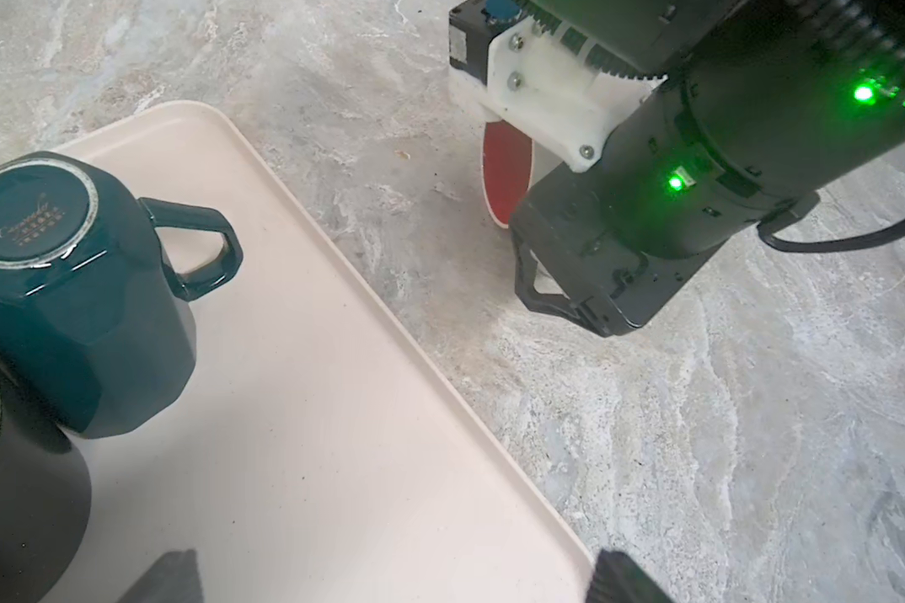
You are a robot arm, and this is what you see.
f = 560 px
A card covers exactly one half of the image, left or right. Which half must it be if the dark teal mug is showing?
right
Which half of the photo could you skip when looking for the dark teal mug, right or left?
right
